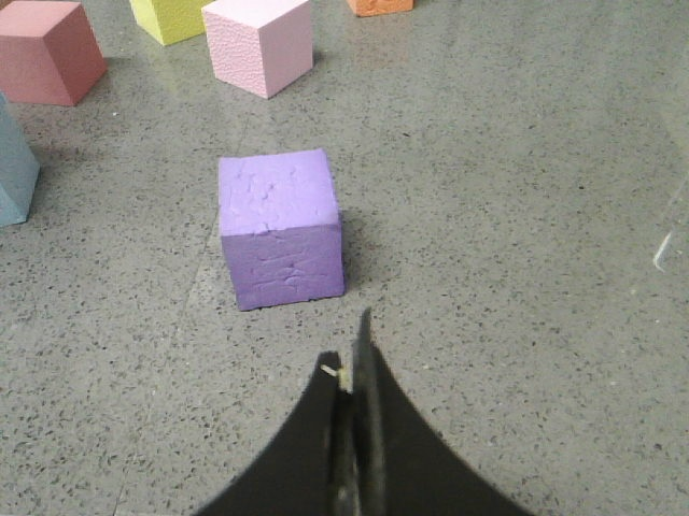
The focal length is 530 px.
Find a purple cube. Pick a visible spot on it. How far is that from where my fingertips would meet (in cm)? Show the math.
Where the fingertips would meet: at (354, 390), depth ≈ 11.7 cm
Purple cube: at (281, 230), depth ≈ 25.4 cm
Forward = object depth - fingertip depth = 25.4 - 11.7 = 13.7 cm
Right of the fingertips ≈ -3.2 cm
Down from the fingertips ≈ -3.9 cm
Distance = sqrt(forward^2 + right^2 + down^2) = sqrt(13.7^2 + (-3.2)^2 + (-3.9)^2) = 14.6 cm
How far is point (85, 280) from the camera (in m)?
0.31
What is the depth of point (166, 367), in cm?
27.1
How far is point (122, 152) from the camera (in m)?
0.39
